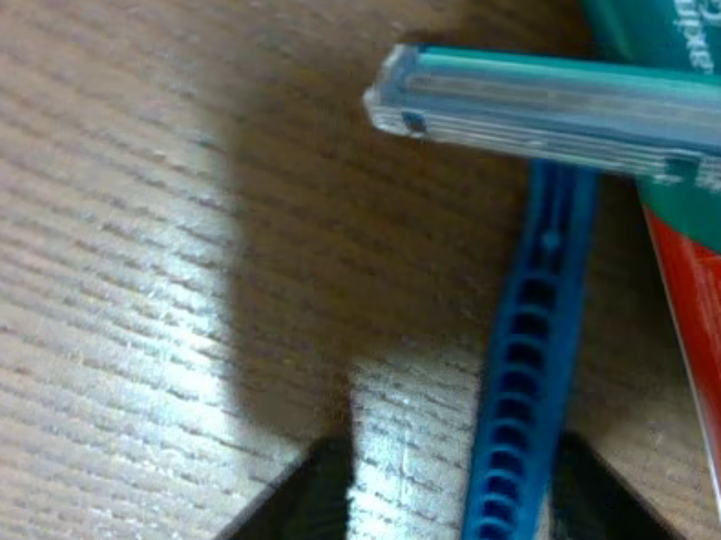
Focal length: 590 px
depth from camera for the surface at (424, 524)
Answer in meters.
About 0.104 meters
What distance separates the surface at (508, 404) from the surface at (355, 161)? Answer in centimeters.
About 4.4 centimeters
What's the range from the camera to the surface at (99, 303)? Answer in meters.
About 0.095 meters
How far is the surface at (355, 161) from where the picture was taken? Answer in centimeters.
About 8.4 centimeters
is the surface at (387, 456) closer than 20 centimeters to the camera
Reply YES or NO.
YES
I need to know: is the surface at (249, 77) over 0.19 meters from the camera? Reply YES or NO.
NO
